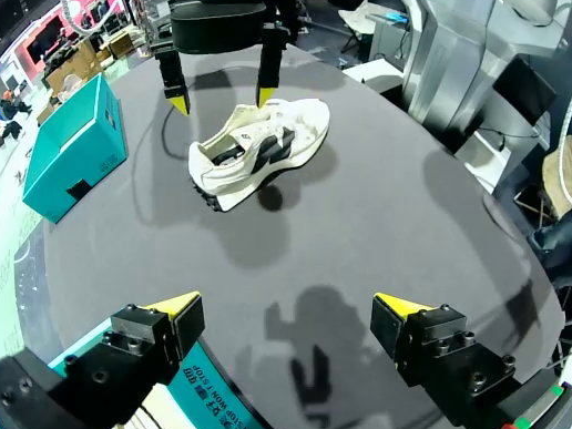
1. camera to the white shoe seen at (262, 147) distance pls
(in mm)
346 millimeters.
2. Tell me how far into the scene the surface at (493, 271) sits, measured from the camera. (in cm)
30.4 centimeters.
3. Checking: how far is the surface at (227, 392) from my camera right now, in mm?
246 millimeters.
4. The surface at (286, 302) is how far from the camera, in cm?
32.2 centimeters.
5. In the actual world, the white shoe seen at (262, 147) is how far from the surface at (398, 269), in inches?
11.1 inches.
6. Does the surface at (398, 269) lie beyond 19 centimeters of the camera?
Yes.
